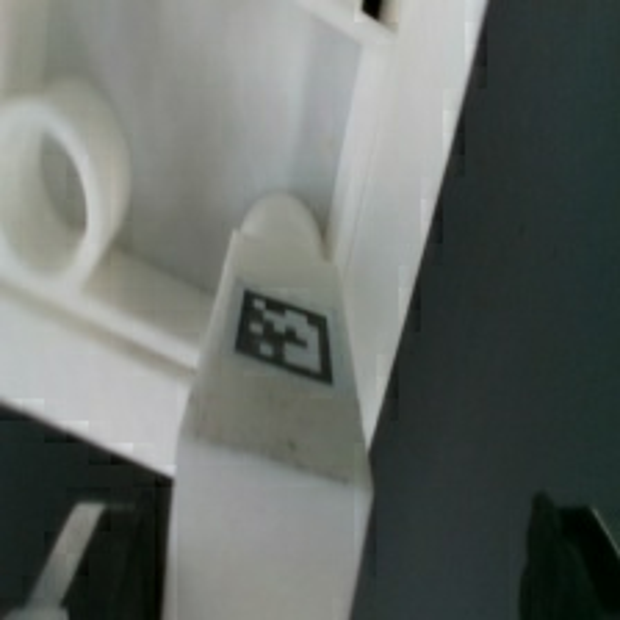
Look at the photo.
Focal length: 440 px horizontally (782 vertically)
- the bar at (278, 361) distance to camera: 8.7 cm
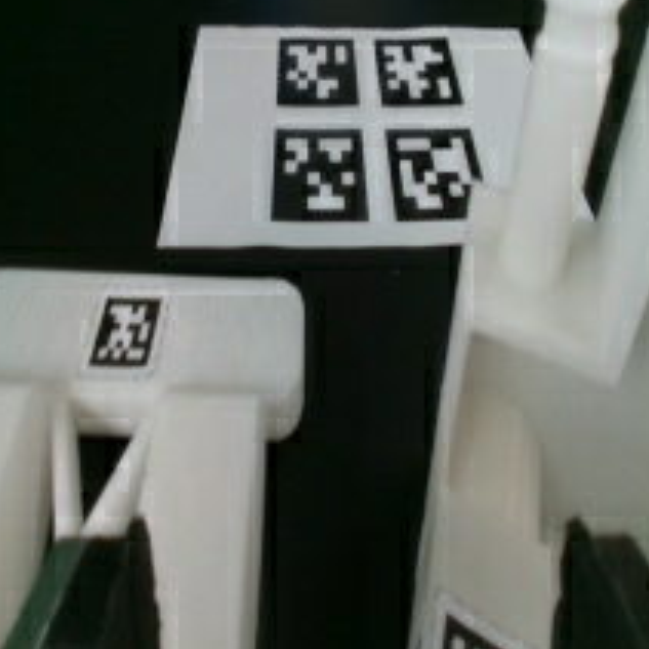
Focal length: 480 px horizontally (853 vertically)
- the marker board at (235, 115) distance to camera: 27.7 cm
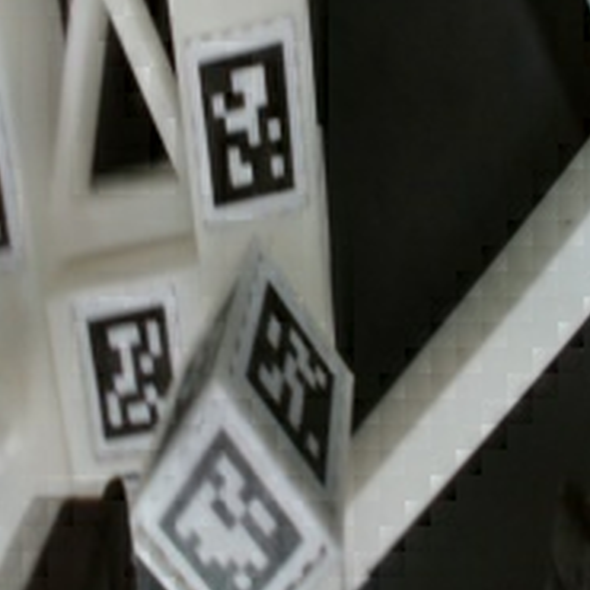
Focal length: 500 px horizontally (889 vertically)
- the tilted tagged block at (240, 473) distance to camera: 8.9 cm
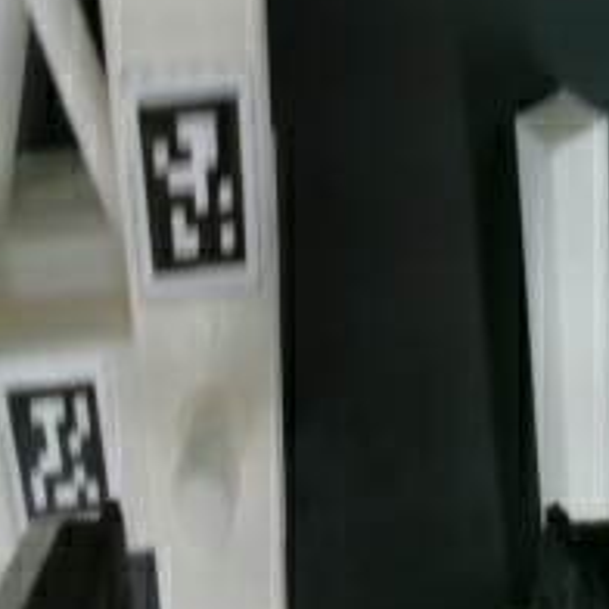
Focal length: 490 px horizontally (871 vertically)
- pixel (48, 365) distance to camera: 10.9 cm
